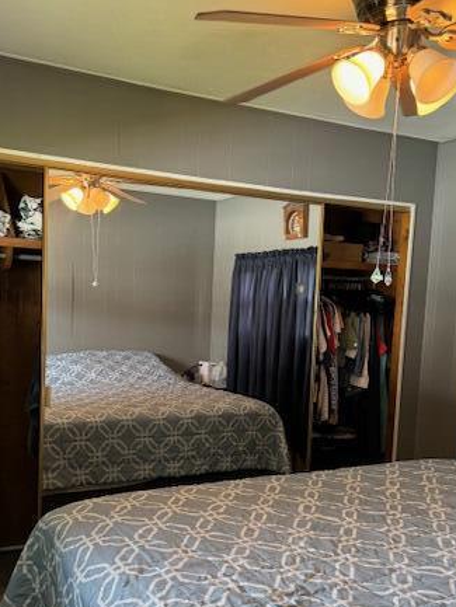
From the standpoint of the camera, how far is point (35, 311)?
3215 mm

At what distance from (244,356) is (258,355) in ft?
0.31

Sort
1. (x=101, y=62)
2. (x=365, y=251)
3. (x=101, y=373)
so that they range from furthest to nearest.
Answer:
1. (x=365, y=251)
2. (x=101, y=373)
3. (x=101, y=62)

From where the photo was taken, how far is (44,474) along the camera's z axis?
9.87 feet

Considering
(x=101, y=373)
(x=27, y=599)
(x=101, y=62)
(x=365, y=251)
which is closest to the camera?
(x=27, y=599)

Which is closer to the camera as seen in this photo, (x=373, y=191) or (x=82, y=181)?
(x=82, y=181)

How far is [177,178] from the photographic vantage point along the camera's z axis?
3241 mm

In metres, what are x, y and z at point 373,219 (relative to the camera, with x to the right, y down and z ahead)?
(0.95, -0.54, 4.06)

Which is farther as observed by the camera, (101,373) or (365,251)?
(365,251)

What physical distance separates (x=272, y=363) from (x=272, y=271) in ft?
1.91

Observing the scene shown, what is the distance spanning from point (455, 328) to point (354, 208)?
102 centimetres

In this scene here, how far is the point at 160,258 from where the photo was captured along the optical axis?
3529mm

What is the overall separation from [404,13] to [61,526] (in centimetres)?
188

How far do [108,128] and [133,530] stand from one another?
205cm

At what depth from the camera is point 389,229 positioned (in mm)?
4080

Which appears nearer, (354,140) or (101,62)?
(101,62)

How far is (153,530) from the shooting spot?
1754 millimetres

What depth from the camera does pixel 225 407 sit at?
11.8 ft

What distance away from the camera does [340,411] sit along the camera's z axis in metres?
3.99

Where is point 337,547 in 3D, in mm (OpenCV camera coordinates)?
(324, 722, 1738)

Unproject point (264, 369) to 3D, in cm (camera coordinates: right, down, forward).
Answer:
(23, 42, 380)

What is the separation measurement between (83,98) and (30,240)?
2.40ft

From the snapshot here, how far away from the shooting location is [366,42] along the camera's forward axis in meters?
2.56
